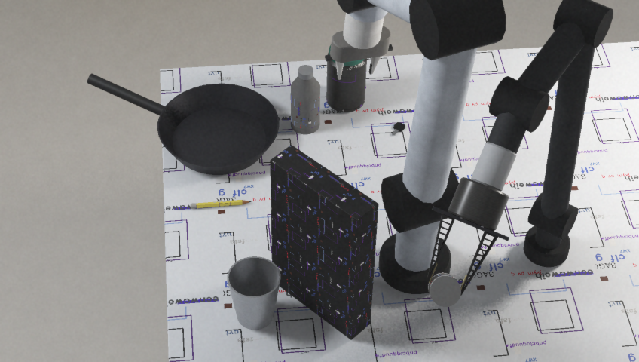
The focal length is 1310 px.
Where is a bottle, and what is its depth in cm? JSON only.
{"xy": [305, 102], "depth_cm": 257.0}
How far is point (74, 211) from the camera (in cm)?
358.7
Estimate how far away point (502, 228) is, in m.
2.466
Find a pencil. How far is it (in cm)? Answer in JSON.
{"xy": [218, 204], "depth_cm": 248.6}
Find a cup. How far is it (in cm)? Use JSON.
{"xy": [254, 284], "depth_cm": 230.6}
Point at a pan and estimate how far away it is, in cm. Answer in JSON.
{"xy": [209, 124], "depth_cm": 264.3}
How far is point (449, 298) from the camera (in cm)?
191.1
